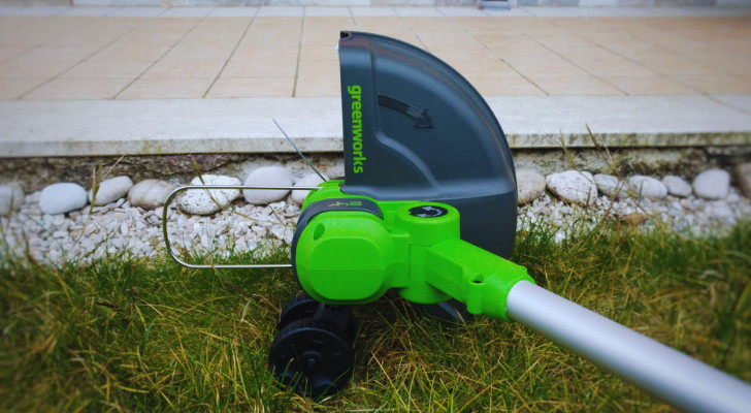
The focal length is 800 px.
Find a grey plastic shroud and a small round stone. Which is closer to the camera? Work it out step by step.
Grey plastic shroud: at (425, 137), depth ≈ 76.2 cm
Small round stone: at (268, 182), depth ≈ 105.6 cm
Comparison: 76.2 < 105.6
Closer: grey plastic shroud
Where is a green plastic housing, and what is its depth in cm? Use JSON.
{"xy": [398, 257], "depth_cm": 72.8}
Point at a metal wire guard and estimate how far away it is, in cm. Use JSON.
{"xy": [218, 187], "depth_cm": 74.8}
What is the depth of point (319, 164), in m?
1.082
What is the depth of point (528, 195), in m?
1.065
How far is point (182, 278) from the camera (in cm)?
89.3
